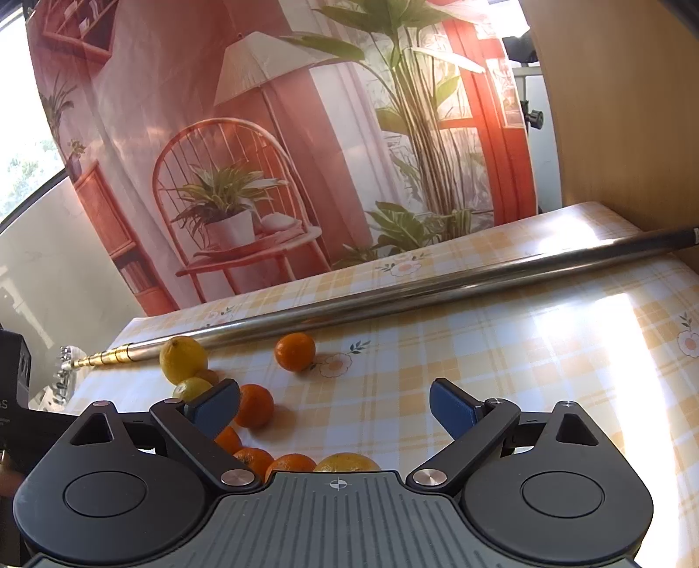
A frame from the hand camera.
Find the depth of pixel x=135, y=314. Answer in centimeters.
Somewhere near 122.8 centimeters.
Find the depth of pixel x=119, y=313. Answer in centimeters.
Somewhere near 119.2 centimeters.
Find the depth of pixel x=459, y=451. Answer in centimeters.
Somewhere near 6.6 centimeters.
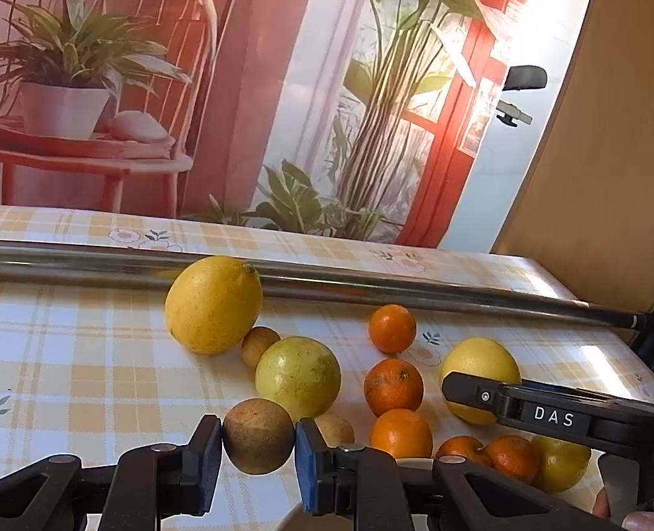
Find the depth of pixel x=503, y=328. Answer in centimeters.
Somewhere near 44.7 centimeters.
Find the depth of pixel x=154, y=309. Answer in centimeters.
Somewhere near 29.7 centimeters.
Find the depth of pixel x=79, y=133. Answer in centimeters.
Somewhere near 61.4 centimeters.
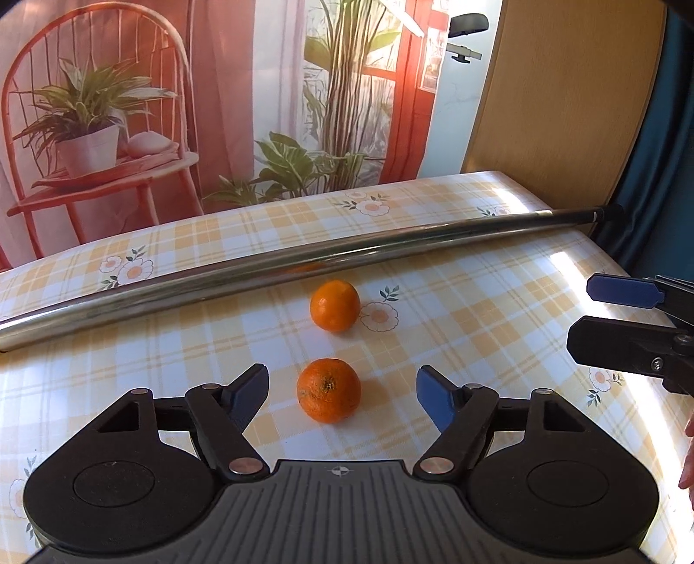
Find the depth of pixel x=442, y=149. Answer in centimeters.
Somewhere near 83.8 centimeters.
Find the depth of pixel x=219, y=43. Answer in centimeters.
Somewhere near 40.2 centimeters.
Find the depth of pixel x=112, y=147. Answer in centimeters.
Somewhere near 45.1 centimeters.
